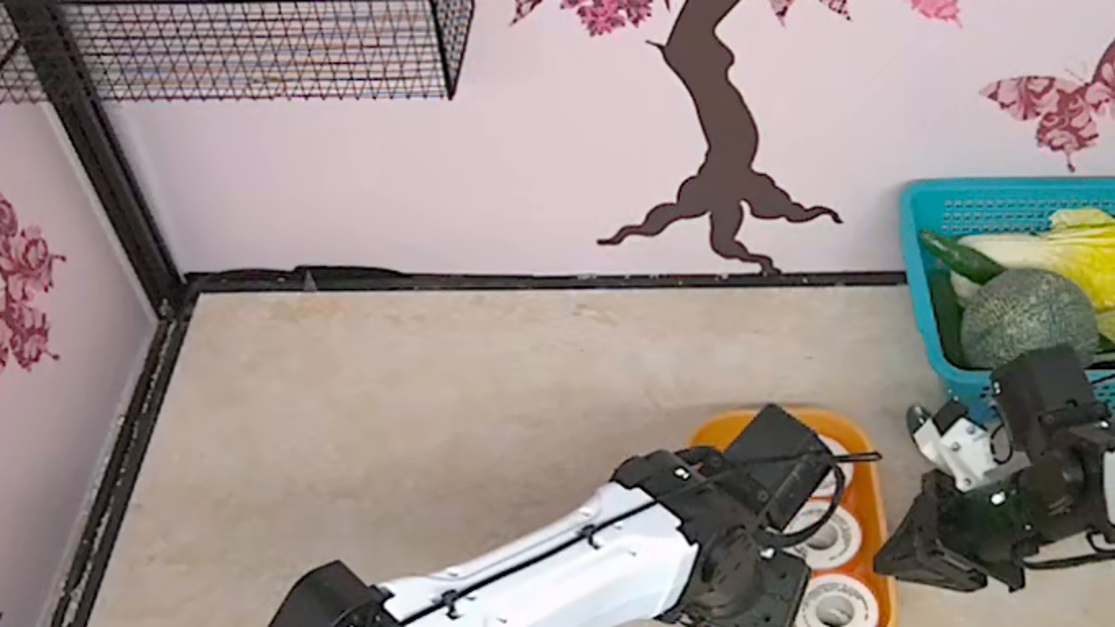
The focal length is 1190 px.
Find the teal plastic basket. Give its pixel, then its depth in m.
(936, 205), 1.183 m
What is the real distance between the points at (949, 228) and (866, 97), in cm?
16.3
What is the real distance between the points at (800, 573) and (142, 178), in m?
0.79
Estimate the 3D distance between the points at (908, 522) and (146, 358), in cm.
81.0
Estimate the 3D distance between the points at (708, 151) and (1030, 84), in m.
0.31
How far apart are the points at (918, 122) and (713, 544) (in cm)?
63.6
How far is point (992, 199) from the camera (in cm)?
119.5
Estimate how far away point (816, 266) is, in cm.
126.5
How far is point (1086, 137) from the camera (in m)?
1.17
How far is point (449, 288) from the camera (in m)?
1.26
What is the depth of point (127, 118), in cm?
114.8
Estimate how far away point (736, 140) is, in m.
1.17
